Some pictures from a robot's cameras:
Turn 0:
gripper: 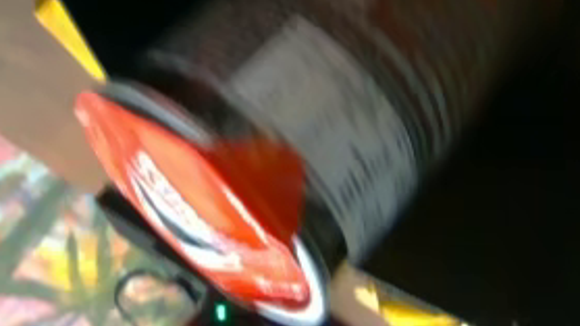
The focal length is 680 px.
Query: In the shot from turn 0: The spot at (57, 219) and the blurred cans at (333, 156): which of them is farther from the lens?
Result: The spot at (57, 219)
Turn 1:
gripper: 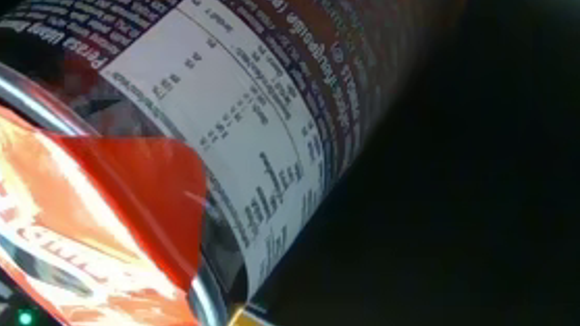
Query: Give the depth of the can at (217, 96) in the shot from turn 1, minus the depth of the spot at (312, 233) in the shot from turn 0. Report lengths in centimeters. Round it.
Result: -2 centimeters
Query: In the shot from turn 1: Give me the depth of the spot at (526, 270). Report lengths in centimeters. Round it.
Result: 15 centimeters
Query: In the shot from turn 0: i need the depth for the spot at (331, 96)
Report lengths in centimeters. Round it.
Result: 13 centimeters
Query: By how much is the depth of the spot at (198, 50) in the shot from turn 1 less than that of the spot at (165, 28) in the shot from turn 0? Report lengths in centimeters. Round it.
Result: 10 centimeters
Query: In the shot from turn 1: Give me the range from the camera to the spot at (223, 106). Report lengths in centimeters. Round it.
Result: 10 centimeters
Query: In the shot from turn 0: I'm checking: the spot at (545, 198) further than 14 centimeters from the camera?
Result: Yes
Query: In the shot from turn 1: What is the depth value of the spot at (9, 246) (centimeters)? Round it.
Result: 11 centimeters
